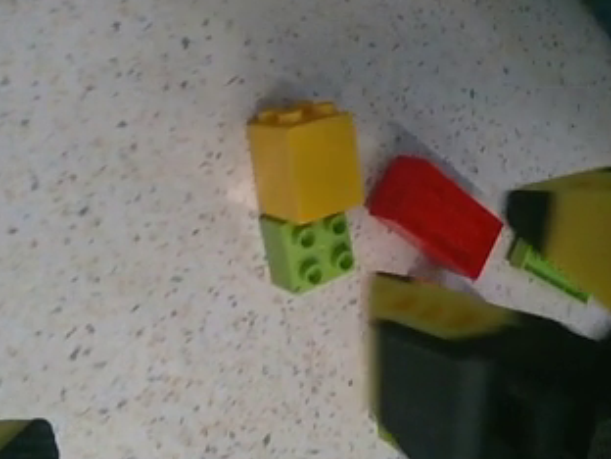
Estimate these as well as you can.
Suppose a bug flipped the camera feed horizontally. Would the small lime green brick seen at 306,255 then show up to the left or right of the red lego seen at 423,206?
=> right
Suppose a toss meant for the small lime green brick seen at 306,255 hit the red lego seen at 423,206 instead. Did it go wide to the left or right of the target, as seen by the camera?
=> right
